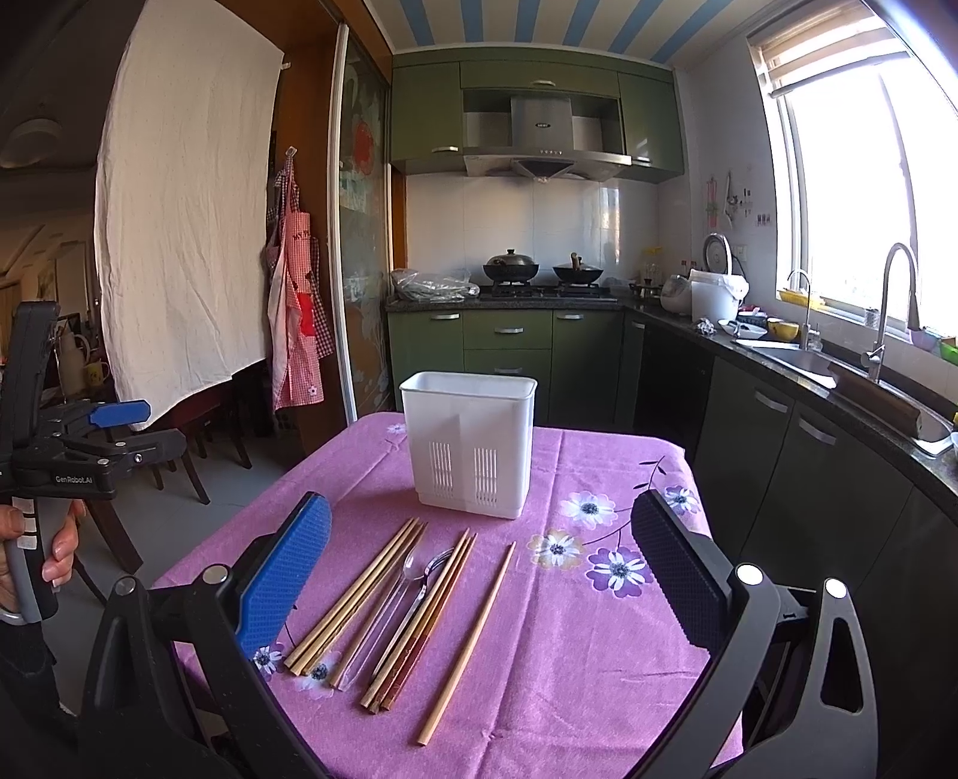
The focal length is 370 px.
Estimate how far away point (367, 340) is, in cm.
168.5
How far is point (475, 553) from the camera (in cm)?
37.0
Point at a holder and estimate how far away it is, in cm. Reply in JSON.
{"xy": [468, 441], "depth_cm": 39.4}
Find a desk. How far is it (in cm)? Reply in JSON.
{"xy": [569, 660], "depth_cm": 23.9}
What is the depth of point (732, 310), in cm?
116.7
